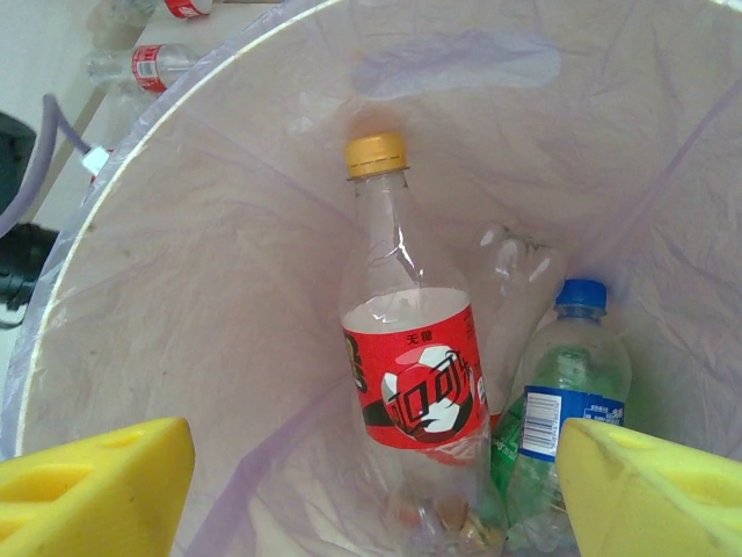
(1) Explaining to a person looking back at the camera: is the blue-labelled bottle at (575, 364) on their right or left relative to the yellow cap at (372, 153)?
Solution: left
(2) If this photo were printed mirror-reversed across a two-page spread, which page would the blue-labelled bottle at (575, 364) be on, left or right?
Solution: left
(3) If the photo were flipped vertically, which side would the bin at (577, 124) be on, right or left?
Solution: right
